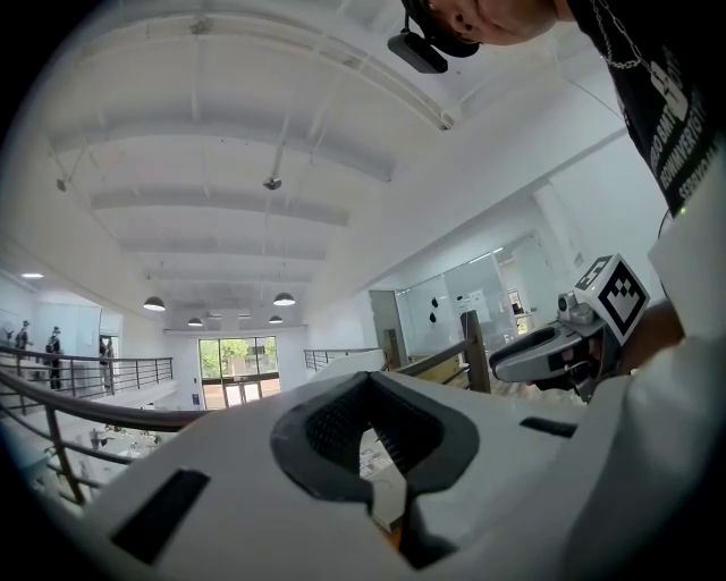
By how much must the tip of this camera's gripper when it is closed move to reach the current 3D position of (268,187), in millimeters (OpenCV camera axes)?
(-1091, -1187, 1504)

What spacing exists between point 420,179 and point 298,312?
6.345 m

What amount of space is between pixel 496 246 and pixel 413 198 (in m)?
2.156

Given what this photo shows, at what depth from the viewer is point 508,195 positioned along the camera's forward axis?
1245 mm

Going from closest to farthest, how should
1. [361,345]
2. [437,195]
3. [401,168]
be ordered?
[437,195] < [401,168] < [361,345]

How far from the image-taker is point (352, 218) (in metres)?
3.647

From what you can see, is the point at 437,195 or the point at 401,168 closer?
the point at 437,195

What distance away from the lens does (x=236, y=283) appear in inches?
205.07

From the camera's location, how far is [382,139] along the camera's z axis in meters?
1.991

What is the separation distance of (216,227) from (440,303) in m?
5.576

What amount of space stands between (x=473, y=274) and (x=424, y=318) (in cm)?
175.8

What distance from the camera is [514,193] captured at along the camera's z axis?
120.7 cm

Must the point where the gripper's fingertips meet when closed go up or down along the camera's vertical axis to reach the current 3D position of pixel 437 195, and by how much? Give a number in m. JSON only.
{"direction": "up", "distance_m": 1.233}

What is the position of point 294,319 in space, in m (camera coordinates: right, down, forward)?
(-2.844, 1.240, 6.575)

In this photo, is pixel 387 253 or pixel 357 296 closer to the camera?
pixel 387 253

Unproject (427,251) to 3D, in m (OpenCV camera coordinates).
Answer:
(0.860, -0.519, 2.271)

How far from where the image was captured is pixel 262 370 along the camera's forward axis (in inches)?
247.01

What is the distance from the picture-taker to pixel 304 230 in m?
3.846

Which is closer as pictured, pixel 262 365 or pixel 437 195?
pixel 437 195

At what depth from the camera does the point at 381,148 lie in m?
2.140

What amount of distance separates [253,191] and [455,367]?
5192mm

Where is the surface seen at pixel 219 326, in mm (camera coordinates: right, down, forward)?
(-5502, 1423, 5282)

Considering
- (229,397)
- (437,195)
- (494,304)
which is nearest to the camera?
(437,195)

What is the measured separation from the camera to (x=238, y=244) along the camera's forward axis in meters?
3.674

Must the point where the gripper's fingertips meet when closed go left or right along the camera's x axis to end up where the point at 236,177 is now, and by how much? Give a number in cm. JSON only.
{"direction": "left", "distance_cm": 210.2}

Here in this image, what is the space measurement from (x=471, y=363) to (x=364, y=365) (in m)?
1.491

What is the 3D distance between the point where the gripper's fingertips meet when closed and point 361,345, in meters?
3.962
